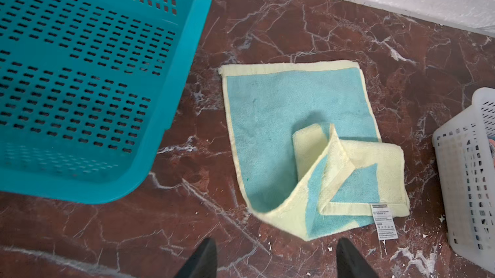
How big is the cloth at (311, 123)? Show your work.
Physical size ~ 24.6 cm
Edge pixels: (301, 64), (331, 233)
Apparent size = sqrt((331 - 301)**2 + (233 - 64)**2) = 172 px
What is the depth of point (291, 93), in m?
0.353
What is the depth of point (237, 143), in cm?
30.7
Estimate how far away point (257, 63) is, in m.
0.350
